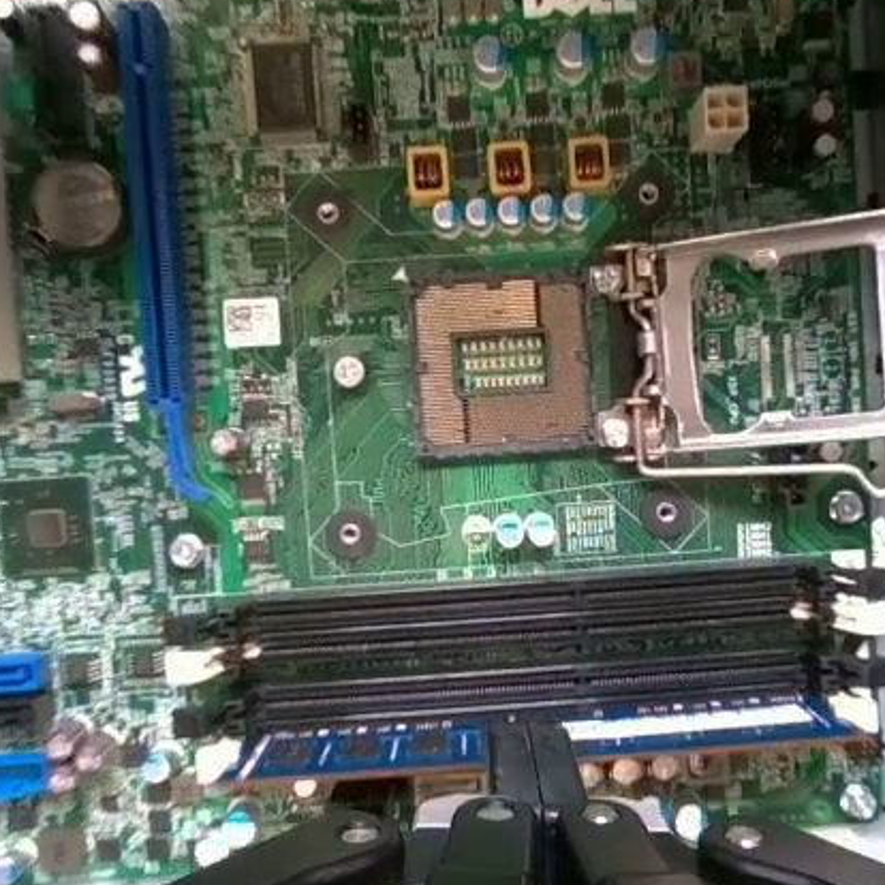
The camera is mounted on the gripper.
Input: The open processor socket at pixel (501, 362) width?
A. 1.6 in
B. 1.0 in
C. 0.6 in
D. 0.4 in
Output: A.
